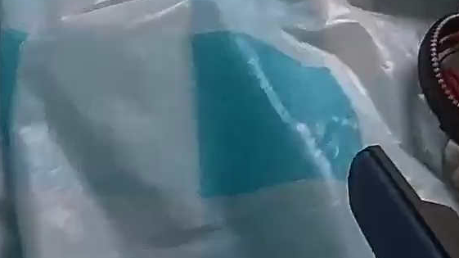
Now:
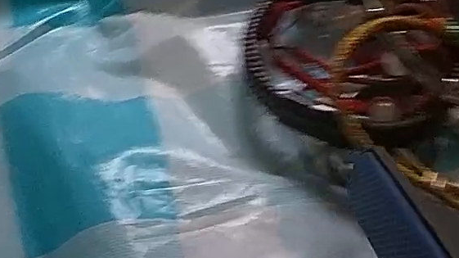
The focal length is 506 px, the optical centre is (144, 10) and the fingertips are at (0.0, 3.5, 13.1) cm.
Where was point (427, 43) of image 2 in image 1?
out of view
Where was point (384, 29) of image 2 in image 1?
out of view
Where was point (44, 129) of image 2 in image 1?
[249, 71]
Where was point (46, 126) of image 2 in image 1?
[251, 68]
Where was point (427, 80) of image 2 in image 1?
out of view
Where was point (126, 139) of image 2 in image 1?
[324, 105]
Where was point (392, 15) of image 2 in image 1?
out of view
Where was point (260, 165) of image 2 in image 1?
[419, 161]
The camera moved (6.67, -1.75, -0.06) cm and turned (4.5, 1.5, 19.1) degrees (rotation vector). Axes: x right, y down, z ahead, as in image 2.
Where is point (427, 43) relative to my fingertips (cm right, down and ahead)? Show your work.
In image 1: out of view, so can't triangulate
Depth ~ 14.9 cm
Right of the camera ~ 9.4 cm
Down from the camera ~ 1.1 cm
Offset = (right, down, depth) - fingertips = (9.4, 1.1, 14.9) - (0.0, 3.5, 13.1) = (9.4, -2.4, 1.8) cm
Between the fingers? no
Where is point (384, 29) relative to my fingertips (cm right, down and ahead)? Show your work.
In image 1: out of view, so can't triangulate
Depth ~ 15.3 cm
Right of the camera ~ 7.9 cm
Down from the camera ~ 0.6 cm
Offset = (right, down, depth) - fingertips = (7.9, 0.6, 15.3) - (0.0, 3.5, 13.1) = (7.9, -2.9, 2.2) cm
Between the fingers? no
